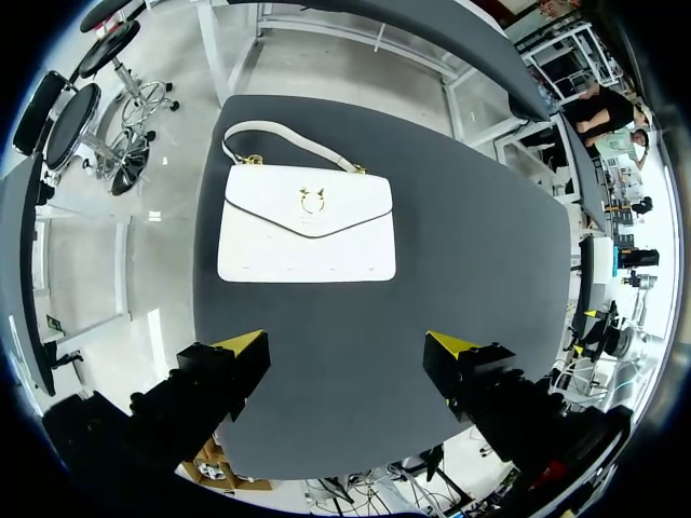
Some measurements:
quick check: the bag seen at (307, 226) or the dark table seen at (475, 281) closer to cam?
I'd say the bag.

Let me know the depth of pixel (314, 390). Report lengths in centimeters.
Approximately 29.9 cm.

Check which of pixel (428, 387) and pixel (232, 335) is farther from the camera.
Pixel (428, 387), by depth.

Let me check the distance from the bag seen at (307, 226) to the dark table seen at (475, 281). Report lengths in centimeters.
approx 34.1 cm

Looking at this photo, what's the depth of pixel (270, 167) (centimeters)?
Estimated at 23.5 cm.

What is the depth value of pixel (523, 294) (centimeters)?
Pixel (523, 294) sits about 45.0 cm away.

